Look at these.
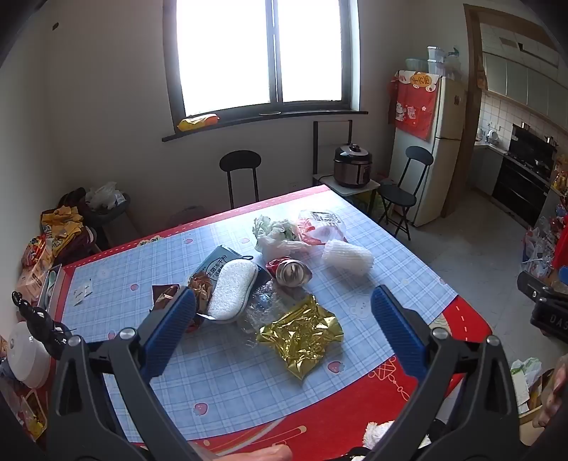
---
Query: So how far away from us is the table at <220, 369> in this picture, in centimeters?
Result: 33.3cm
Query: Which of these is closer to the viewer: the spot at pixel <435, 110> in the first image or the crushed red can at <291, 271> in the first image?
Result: The crushed red can at <291, 271> in the first image
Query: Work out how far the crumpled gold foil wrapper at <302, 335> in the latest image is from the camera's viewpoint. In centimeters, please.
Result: 36.6cm
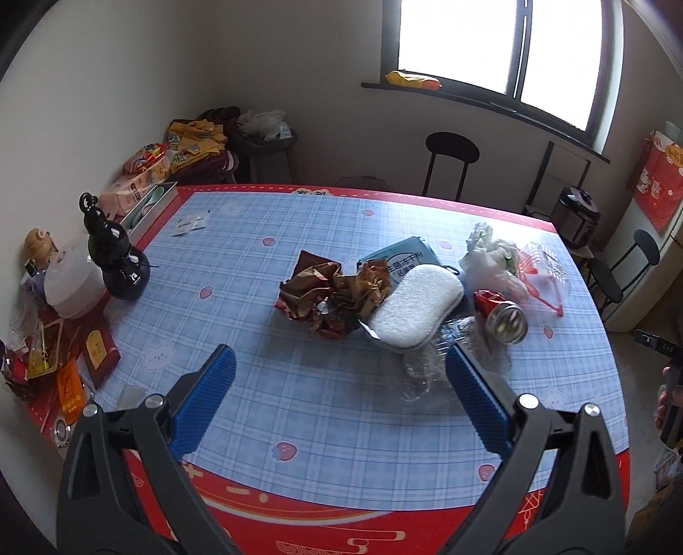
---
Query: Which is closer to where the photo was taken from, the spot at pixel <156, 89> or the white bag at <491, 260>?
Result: The white bag at <491, 260>
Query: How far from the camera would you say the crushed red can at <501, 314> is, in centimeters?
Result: 28.7cm
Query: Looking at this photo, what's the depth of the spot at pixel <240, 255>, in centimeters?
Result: 47.9cm
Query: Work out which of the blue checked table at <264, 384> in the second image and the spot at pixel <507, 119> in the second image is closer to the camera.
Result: The blue checked table at <264, 384> in the second image
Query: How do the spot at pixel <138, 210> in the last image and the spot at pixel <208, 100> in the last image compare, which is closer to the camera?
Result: The spot at pixel <138, 210> in the last image
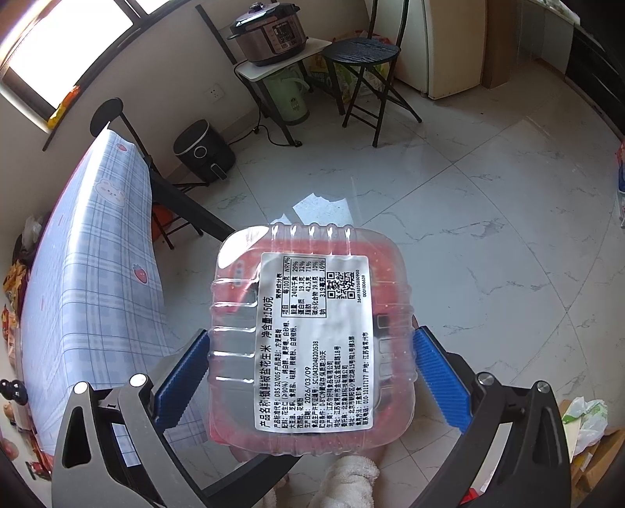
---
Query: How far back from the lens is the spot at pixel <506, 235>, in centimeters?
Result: 68.5cm
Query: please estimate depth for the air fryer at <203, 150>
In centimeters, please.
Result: 99.7cm
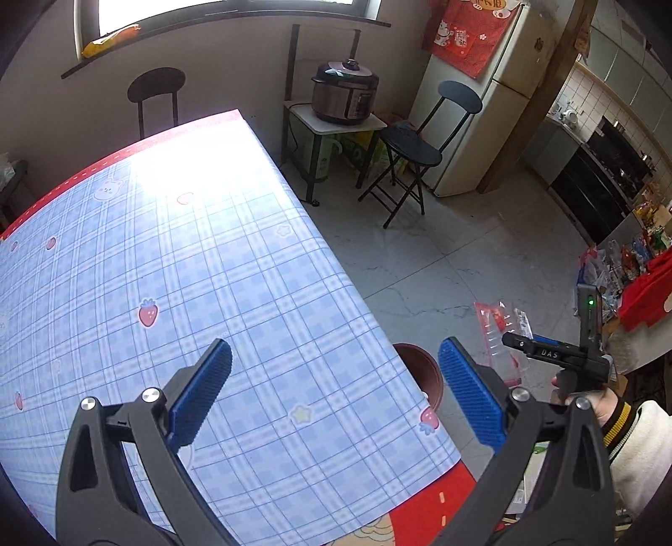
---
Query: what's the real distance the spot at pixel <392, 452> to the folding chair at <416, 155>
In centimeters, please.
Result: 107.3cm
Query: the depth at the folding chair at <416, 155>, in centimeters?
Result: 98.6cm
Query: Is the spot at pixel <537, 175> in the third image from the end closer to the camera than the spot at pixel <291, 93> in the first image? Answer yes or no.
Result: Yes
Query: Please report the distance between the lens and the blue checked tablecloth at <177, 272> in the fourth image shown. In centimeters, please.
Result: 23.7cm
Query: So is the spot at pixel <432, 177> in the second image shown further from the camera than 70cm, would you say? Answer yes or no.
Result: Yes
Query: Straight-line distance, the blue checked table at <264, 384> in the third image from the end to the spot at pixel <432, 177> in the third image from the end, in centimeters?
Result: 132.3cm
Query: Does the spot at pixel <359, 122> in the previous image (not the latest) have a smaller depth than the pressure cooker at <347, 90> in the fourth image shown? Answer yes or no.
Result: No
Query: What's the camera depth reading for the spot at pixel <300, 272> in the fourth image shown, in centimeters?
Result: 26.1cm
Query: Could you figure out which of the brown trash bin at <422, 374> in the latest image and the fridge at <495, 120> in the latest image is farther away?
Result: The fridge
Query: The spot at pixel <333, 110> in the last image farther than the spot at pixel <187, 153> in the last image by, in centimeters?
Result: 60.8cm
